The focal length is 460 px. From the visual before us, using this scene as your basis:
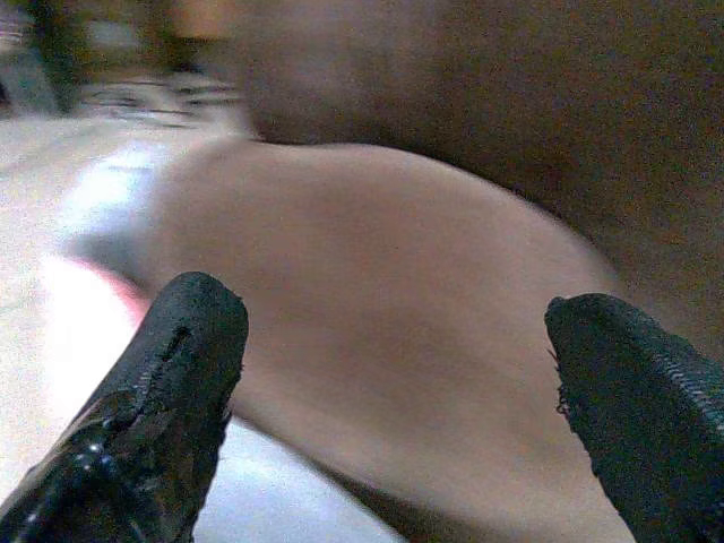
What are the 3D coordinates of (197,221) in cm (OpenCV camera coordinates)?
(-20.1, -5.6, 55.8)

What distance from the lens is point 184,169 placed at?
68.8 cm

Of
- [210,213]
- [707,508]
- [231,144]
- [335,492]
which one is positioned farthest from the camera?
[231,144]

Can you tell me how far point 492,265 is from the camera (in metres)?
0.527

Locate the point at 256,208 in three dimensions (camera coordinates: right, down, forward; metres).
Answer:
(-0.130, -0.072, 0.560)

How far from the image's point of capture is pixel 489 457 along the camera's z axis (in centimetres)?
37.2

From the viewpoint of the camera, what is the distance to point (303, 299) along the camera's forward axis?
1.498 feet

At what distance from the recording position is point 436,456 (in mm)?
369

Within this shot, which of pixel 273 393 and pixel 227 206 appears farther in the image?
pixel 227 206

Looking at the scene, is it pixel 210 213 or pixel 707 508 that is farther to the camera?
pixel 210 213

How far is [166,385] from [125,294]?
553 mm

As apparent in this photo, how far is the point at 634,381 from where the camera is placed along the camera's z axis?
0.239ft

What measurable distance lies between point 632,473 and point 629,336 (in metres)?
0.022

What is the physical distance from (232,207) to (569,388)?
52.0 cm

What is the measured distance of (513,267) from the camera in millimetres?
532

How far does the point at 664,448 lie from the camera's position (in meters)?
0.068

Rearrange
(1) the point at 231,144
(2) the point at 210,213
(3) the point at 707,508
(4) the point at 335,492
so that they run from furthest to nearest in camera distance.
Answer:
(1) the point at 231,144
(2) the point at 210,213
(4) the point at 335,492
(3) the point at 707,508

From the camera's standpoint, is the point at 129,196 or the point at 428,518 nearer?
the point at 428,518

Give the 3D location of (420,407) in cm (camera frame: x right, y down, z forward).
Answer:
(4.9, 11.9, 38.7)

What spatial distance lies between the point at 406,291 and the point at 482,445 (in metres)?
0.162

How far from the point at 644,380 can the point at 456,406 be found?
13.30 inches

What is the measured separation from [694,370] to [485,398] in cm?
35.3

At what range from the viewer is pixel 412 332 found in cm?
43.4
